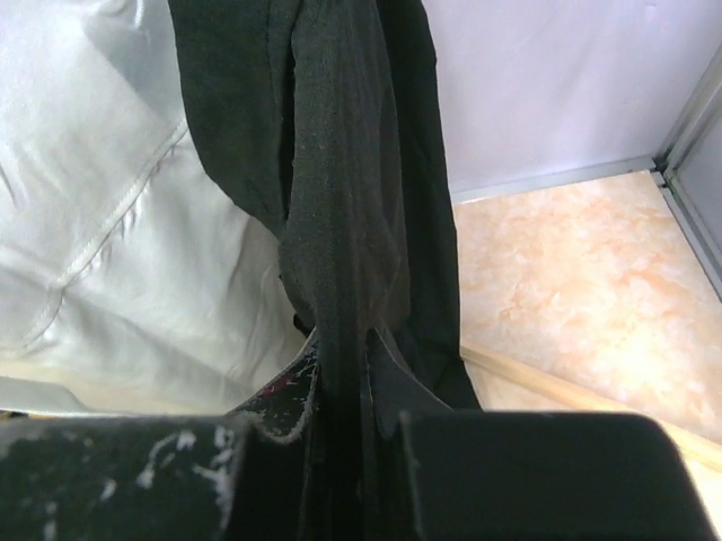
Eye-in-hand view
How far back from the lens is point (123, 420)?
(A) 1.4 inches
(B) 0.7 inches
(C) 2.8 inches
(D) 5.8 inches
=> A
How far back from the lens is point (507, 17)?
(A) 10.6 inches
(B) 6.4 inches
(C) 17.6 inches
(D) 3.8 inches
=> C
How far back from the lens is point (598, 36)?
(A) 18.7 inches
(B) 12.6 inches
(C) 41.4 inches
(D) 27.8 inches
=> A
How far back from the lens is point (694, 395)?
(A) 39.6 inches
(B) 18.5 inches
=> B
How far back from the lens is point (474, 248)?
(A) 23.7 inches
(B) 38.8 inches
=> A
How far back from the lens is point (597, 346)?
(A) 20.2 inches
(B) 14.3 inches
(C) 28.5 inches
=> A
